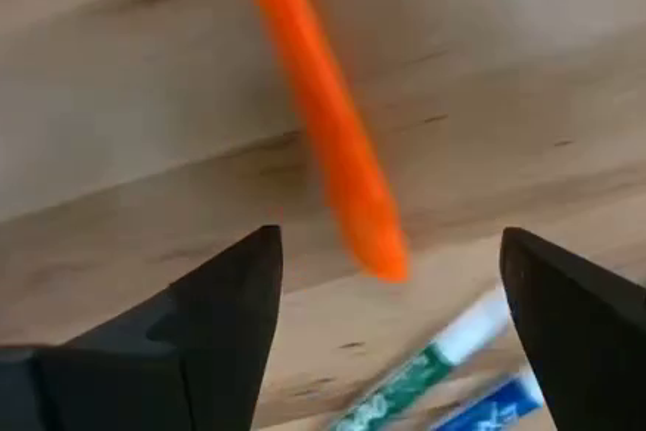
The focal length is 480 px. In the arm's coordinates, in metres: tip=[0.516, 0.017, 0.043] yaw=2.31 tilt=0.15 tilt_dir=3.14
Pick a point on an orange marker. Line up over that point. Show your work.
Orange marker: at (359, 192)
Spot straight below the gripper: (389, 224)
Gap right in the picture: about -0.008 m
Gap up in the picture: about 0.010 m
Picture right, in the arm's axes = (cos(yaw), sin(yaw)) = (cos(2.31), sin(2.31)) = (-0.674, 0.739)
Picture up, in the arm's axes = (-sin(yaw), cos(yaw)) = (-0.739, -0.674)
Move = gap right * picture right + gap up * picture up = -0.008 * (-0.674, 0.739) + 0.010 * (-0.739, -0.674) = (-0.002, -0.013) m
New position = tip + move = (0.516, 0.017) + (-0.002, -0.013) = (0.514, 0.004) m
Length of the move = sqrt((-0.002)^2 + (-0.013)^2) = 0.013 m
Lined up already (within 0.02 m)? 0.013 < 0.02, so yes
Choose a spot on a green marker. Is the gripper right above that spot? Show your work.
Green marker: at (480, 325)
Spot straight below the gripper: (389, 224)
Gap right in the picture: about 0.030 m
Gap up in the picture: about -0.037 m
Picture right, in the arm's axes = (cos(yaw), sin(yaw)) = (cos(2.31), sin(2.31)) = (-0.674, 0.739)
Picture up, in the arm's axes = (-sin(yaw), cos(yaw)) = (-0.739, -0.674)
Move = gap right * picture right + gap up * picture up = 0.030 * (-0.674, 0.739) + (-0.037) * (-0.739, -0.674) = (0.007, 0.047) m
New position = tip + move = (0.516, 0.017) + (0.007, 0.047) = (0.523, 0.064) m
Length of the move = sqrt(0.007^2 + 0.047^2) = 0.048 m
Lined up (within 0.02 m)? 0.048 >= 0.02, so no
